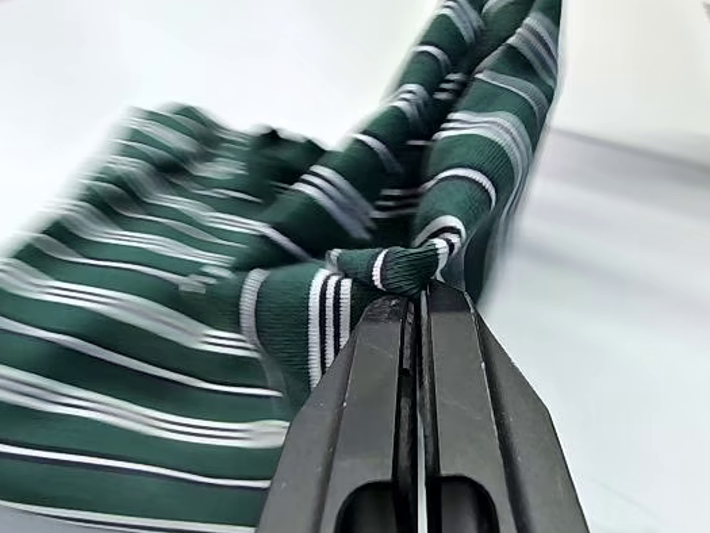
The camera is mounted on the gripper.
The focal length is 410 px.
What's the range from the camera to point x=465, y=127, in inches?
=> 4.5 in.
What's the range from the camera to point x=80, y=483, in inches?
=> 5.7 in.
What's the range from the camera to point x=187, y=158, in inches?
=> 11.1 in.
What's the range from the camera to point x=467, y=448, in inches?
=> 2.2 in.
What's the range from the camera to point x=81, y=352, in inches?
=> 6.8 in.
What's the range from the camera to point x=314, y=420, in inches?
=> 2.4 in.
